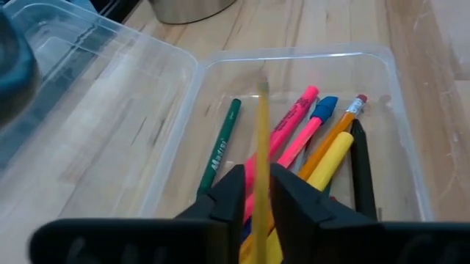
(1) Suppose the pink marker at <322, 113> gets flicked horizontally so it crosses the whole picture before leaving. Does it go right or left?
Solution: left
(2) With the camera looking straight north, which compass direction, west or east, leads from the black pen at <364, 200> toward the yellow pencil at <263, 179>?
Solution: west
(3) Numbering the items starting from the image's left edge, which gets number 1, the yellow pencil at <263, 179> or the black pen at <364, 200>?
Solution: the yellow pencil
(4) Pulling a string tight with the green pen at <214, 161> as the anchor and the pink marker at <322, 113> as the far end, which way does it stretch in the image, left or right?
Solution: right
